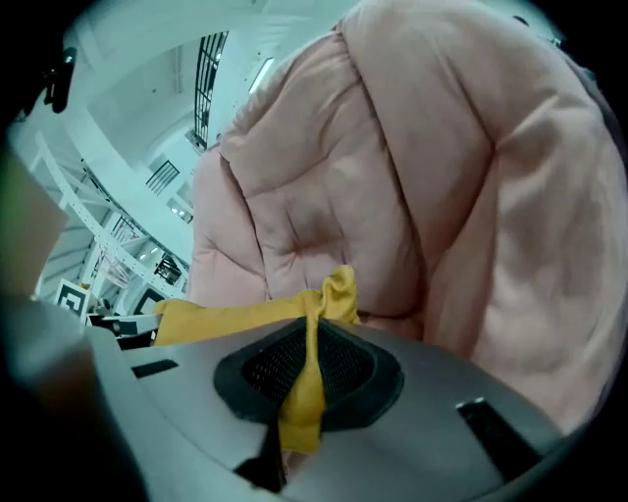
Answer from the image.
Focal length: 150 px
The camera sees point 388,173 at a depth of 16.7 cm.
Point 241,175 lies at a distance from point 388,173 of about 31.1 cm.
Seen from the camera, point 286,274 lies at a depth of 33.7 cm.
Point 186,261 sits 91.0 cm from the camera.
